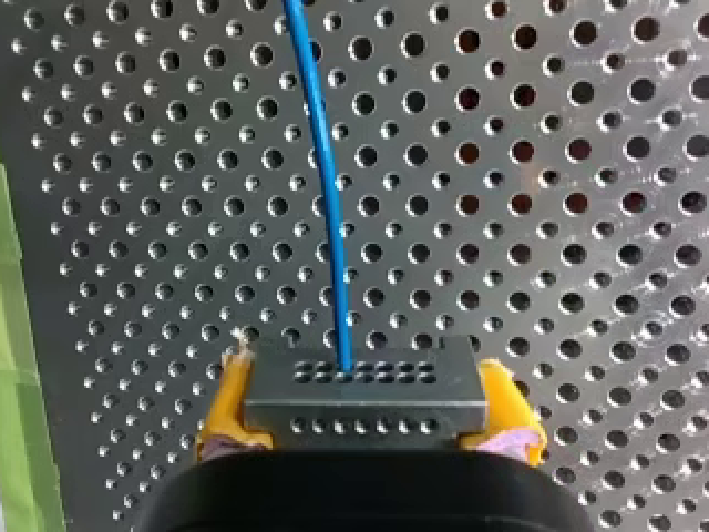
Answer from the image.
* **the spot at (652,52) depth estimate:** 9 in
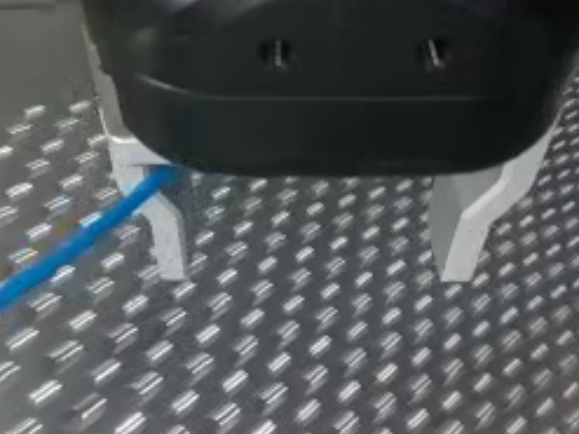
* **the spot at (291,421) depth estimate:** 10 in
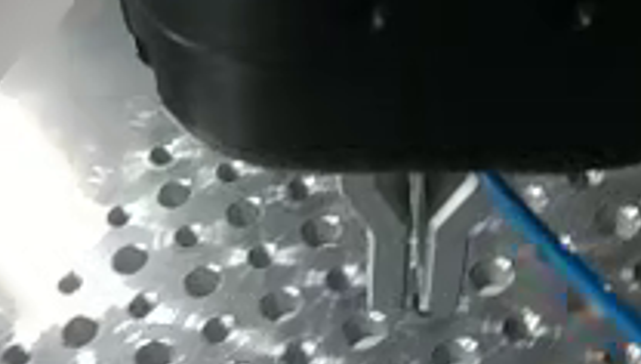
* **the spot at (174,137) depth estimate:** 9 in
